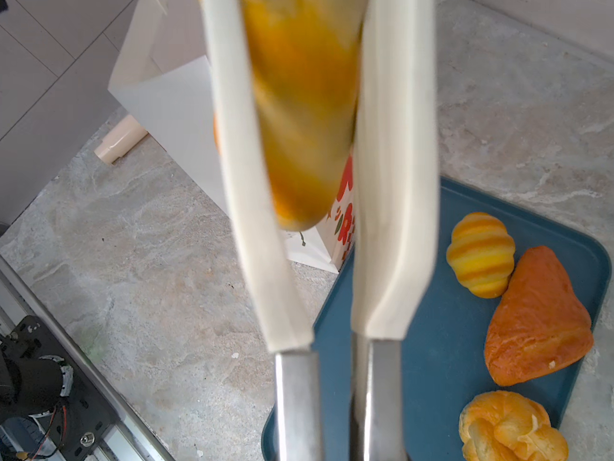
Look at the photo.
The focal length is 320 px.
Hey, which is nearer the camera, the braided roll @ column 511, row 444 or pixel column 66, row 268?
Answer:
The braided roll @ column 511, row 444
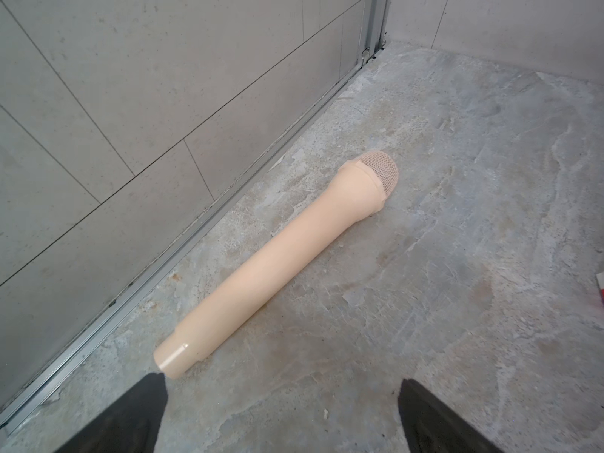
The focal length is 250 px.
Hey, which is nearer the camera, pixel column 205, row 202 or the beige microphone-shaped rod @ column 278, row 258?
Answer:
The beige microphone-shaped rod @ column 278, row 258
